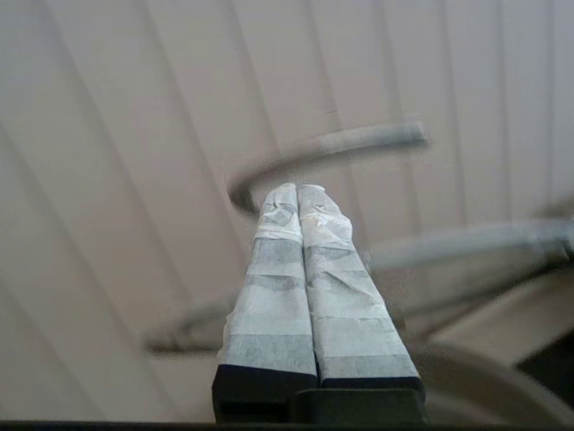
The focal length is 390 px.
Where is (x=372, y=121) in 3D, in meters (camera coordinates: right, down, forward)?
(0.095, -0.105, 0.447)

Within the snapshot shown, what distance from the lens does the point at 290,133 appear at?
16.47 inches

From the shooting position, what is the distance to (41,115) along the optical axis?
0.333m

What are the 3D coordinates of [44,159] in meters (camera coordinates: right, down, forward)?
(-0.222, -0.051, 0.344)

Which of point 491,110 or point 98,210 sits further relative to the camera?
point 491,110

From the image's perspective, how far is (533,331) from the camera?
1.778 ft

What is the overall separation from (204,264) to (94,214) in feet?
0.430

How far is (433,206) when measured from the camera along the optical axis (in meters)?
0.521

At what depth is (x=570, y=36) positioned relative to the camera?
0.496m

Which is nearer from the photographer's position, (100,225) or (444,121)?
(100,225)

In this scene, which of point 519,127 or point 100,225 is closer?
point 100,225

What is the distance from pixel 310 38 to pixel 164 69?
0.147 m

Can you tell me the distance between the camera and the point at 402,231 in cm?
52.6

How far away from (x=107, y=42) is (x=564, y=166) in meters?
0.591

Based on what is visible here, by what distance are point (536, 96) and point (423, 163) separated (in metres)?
0.167

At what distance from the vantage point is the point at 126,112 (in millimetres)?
355

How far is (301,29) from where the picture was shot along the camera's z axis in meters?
0.389
